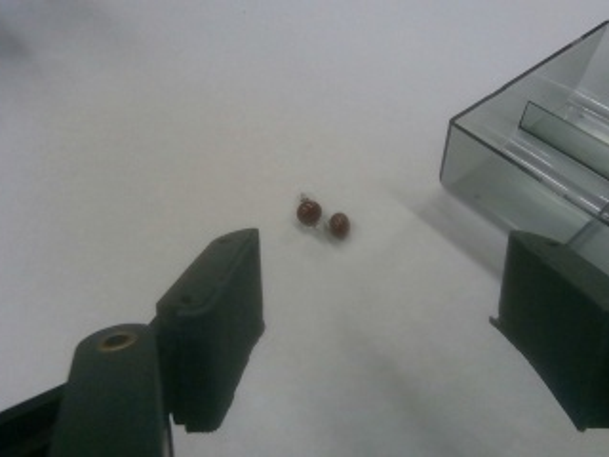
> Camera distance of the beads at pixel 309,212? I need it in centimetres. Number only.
19
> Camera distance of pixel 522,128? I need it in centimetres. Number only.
20
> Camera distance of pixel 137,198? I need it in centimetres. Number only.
21
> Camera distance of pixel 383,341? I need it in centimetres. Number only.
15
